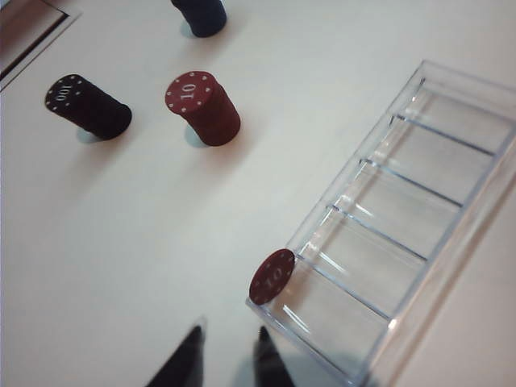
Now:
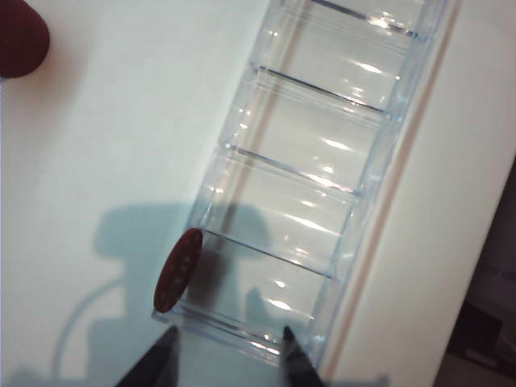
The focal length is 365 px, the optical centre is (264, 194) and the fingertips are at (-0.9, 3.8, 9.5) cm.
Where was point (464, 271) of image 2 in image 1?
out of view
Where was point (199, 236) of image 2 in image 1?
[292, 258]
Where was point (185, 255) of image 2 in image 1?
[279, 263]
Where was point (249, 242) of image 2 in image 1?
[331, 277]
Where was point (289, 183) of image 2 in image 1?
[370, 244]
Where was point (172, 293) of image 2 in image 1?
[264, 292]
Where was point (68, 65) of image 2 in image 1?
[244, 145]
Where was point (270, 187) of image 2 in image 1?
[355, 242]
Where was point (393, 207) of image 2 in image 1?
[458, 281]
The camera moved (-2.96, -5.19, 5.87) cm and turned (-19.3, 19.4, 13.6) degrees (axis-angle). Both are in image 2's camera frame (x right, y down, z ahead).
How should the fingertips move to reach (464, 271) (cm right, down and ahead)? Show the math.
Match in image 1: out of view, so can't triangulate
Depth ≈ 18.0 cm
Right of the camera = (x − centre x) × depth ÷ focal length = (464 − 264) × 18.0 ÷ 365 = 9.9 cm
Down from the camera = (y − centre y) × depth ÷ focal length = (271 − 194) × 18.0 ÷ 365 = 3.8 cm
From the fingertips = (right, down, depth) − fingertips = (9.9, 3.8, 18.0) − (-0.9, 3.8, 9.5) = (10.8, 0.0, 8.5) cm
Would closing now pinch that exact spot? no
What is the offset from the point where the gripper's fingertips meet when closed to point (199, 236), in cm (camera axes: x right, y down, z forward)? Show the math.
Match in image 1: (292, 258)
Lens distortion: small
With the camera's turn undone = (292, 258) rotated by (19.3, -19.4, -13.6) degrees = (166, 141)
Disparity in y = 141 − 236 = -95 px
Pixels from centre = 141 − 194 = -53 px
Depth = (focal length × move down − pixels from centre × move ahead) ÷ disparity = (365 × (-5.19) − (-53) × 5.87) ÷ (-95) = (-1894.35 − (-311.11)) ÷ (-95) = -1583.24 ÷ (-95) = 16.7 cm
Right of the camera = (x − centre x) × depth ÷ focal length = (199 − 264) × 16.7 ÷ 365 = -3.0 cm
Down from the camera = (y − centre y) × depth ÷ focal length = (236 − 194) × 16.7 ÷ 365 = 1.9 cm
From the fingertips = (right, down, depth) − fingertips = (-3.0, 1.9, 16.7) − (-0.9, 3.8, 9.5) = (-2.1, -1.9, 7.2) cm
Would closing now pinch that exact spot? no
